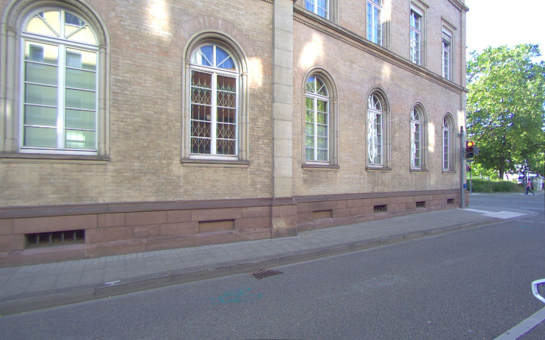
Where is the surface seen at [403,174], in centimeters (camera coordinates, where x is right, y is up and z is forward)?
(519, -8, 1127)

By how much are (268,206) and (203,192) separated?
161cm

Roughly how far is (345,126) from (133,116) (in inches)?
244

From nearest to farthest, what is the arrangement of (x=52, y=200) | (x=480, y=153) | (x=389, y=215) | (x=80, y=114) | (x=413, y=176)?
(x=52, y=200) < (x=80, y=114) < (x=389, y=215) < (x=413, y=176) < (x=480, y=153)

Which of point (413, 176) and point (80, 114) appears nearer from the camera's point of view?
point (80, 114)

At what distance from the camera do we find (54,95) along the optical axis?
521 cm

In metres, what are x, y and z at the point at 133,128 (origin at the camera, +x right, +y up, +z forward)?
(-2.78, 0.83, 5.51)

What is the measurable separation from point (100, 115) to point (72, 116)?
0.91 m

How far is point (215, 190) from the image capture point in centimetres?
631

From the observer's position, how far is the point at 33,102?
497 cm

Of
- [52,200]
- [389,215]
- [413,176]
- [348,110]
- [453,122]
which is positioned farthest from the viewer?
[453,122]

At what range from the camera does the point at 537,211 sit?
12578 millimetres

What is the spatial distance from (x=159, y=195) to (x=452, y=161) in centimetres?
1420

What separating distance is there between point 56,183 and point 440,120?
14.6 metres

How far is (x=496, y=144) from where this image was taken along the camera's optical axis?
117 ft

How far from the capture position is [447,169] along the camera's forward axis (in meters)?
13.7

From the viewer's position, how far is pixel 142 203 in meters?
5.53

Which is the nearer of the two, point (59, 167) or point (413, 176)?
point (59, 167)

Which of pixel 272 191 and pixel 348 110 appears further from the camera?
pixel 348 110

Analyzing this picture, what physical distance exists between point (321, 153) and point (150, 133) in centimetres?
515

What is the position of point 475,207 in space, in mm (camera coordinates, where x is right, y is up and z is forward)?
(9777, -1656, 13604)

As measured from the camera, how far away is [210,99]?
653 cm

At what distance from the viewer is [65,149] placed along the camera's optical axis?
17.0 feet
